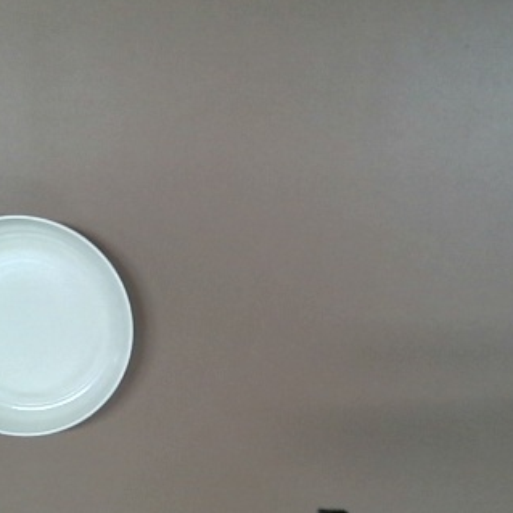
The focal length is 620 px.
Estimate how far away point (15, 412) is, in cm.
57.3
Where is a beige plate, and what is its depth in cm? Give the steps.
Position in the image: (21, 325)
Edges: (21, 216), (21, 436)
Size in the image = 436 - 216 = 220 px
Physical size ≈ 20.0 cm
Distance from the camera = focal length * physical size / size in the image = 620 * 20.0 / 220 = 56.4 cm
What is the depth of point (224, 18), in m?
0.526
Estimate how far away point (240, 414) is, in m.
0.580
